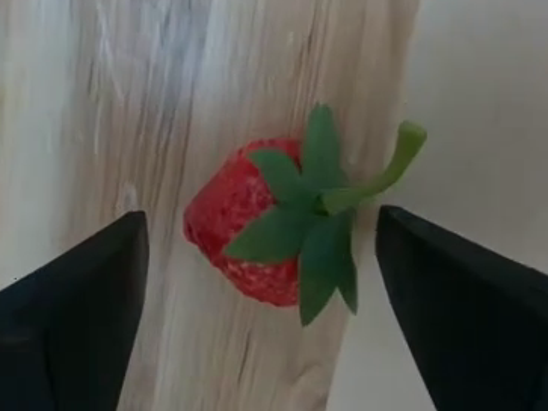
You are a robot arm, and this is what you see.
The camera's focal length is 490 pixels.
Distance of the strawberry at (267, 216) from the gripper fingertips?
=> 1 cm
